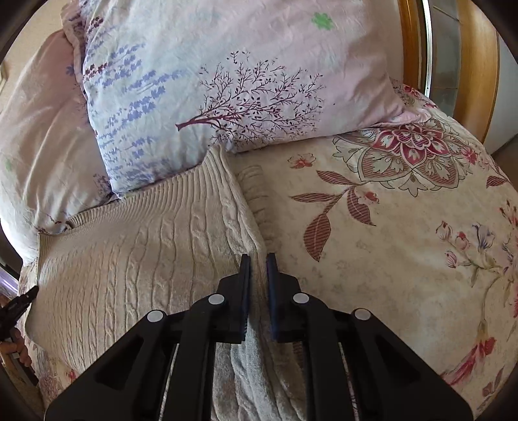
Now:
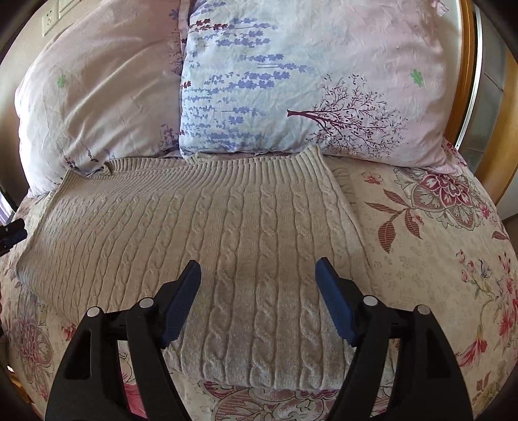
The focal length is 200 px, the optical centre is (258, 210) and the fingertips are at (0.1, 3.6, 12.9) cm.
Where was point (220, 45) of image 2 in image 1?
[105, 86]
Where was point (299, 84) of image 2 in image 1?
[176, 92]
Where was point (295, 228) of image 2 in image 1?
[193, 256]
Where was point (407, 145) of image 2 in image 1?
[333, 106]
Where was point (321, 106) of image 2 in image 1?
[206, 105]
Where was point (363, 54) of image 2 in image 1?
[238, 24]
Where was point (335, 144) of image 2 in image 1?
[242, 139]
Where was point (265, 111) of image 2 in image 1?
[157, 135]
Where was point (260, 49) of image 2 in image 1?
[135, 74]
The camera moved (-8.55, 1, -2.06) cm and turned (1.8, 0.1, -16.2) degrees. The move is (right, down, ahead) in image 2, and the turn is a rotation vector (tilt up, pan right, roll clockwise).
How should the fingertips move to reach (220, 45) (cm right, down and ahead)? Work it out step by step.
Match in image 1: (105, 86)
Lens distortion: too large to triangulate
Depth ≈ 16.8 cm
Right of the camera ≈ -4.4 cm
Down from the camera ≈ -19.0 cm
Offset = (right, down, depth) - fingertips = (-4.4, -19.0, 16.8) - (0.1, 3.6, 12.9) = (-4.5, -22.6, 3.9) cm
Between the fingers? no
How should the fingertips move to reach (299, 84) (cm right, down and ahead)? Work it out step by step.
Match in image 1: (176, 92)
Lens distortion: too large to triangulate
Depth ≈ 17.4 cm
Right of the camera ≈ 4.2 cm
Down from the camera ≈ -13.1 cm
Offset = (right, down, depth) - fingertips = (4.2, -13.1, 17.4) - (0.1, 3.6, 12.9) = (4.1, -16.7, 4.5) cm
Between the fingers? no
